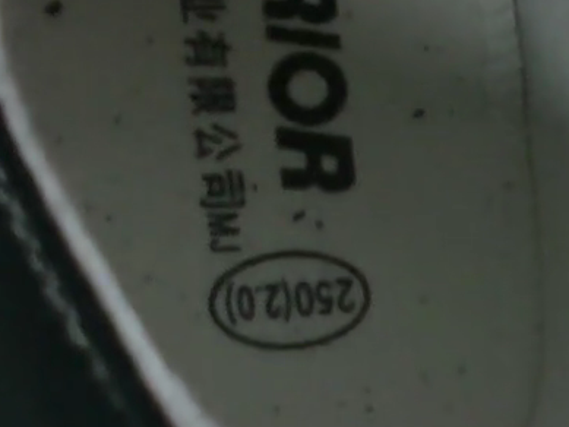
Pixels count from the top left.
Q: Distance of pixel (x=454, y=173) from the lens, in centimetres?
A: Maybe 14.7 cm.
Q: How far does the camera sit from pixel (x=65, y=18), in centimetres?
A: Estimated at 14.8 cm.
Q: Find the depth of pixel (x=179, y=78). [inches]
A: Pixel (x=179, y=78) sits about 5.9 in away.
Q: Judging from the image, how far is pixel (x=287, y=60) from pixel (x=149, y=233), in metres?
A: Straight line: 0.025 m.
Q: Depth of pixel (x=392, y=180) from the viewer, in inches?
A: Close to 5.8 in.
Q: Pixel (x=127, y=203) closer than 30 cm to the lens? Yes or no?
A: yes
